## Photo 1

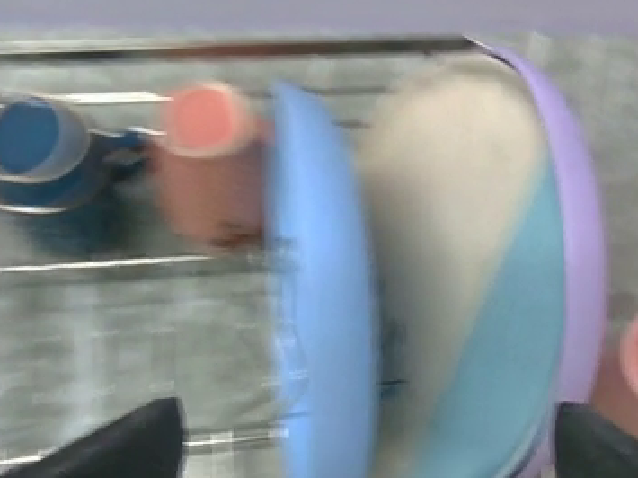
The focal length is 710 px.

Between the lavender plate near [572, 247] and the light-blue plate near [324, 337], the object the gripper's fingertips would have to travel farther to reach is the lavender plate.
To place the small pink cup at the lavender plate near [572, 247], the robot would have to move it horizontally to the right in the image.
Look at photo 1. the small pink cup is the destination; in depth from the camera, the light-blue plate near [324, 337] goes farther
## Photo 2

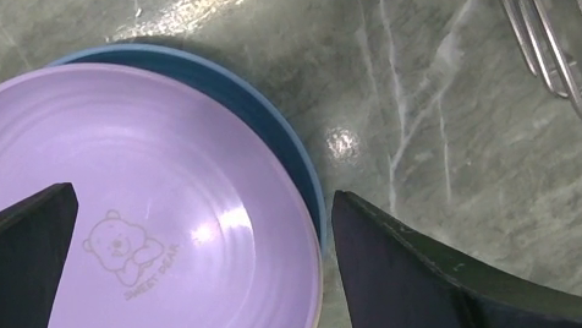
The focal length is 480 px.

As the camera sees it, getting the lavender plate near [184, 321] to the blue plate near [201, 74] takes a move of 0.010 metres to the right, 0.129 metres up and 0.022 metres back.
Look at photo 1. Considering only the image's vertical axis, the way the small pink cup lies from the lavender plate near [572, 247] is up.
